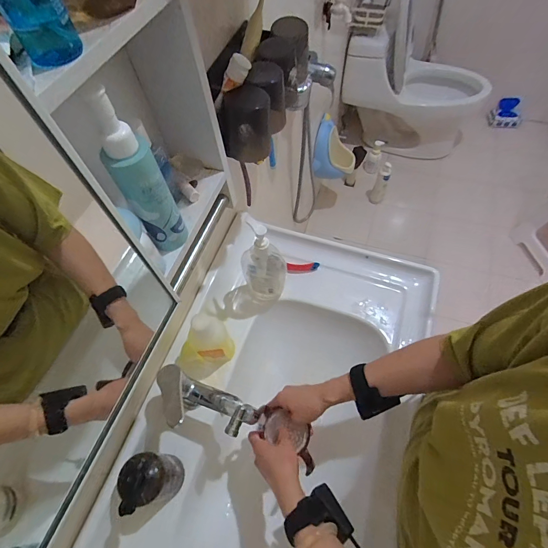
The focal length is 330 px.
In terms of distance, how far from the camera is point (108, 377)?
707 millimetres

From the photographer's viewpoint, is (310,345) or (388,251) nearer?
(310,345)

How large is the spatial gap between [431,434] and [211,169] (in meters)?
0.434

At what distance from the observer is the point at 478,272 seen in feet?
4.989

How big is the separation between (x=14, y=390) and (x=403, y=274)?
77.8cm

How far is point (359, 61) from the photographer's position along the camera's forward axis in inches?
59.98

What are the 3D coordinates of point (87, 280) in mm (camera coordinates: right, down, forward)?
(-335, 11, 594)

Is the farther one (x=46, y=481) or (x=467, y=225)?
(x=467, y=225)

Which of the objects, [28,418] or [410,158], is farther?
[410,158]

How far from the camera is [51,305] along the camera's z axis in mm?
611

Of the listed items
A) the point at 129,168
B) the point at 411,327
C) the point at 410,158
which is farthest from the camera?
the point at 410,158

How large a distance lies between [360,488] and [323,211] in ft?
4.575

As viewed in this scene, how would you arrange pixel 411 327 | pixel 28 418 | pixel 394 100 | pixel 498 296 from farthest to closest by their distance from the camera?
pixel 394 100 → pixel 498 296 → pixel 411 327 → pixel 28 418

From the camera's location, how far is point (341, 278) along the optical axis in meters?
0.730

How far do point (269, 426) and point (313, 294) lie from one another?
0.932 ft

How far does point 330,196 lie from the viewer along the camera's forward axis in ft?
5.942

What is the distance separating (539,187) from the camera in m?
1.545

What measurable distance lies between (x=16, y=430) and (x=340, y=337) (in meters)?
0.569

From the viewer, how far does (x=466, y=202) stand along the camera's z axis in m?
1.591

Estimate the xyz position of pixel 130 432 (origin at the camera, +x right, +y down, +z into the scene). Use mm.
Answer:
(-238, 264, 551)

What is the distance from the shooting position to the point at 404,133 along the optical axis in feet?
6.073

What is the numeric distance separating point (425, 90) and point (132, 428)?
6.466 feet

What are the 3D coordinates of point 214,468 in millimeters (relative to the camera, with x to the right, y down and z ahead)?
(-112, 369, 627)
